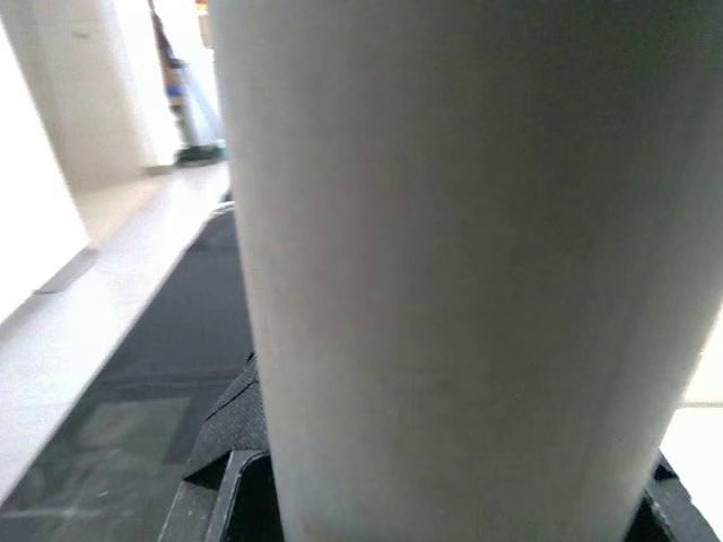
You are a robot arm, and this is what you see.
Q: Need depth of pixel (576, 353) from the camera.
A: 43mm
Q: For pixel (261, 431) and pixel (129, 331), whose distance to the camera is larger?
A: pixel (129, 331)
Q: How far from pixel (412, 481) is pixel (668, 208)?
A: 38mm
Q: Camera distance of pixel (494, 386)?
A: 44mm
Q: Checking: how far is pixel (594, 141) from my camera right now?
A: 34mm
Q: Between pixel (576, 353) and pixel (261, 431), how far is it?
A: 43mm
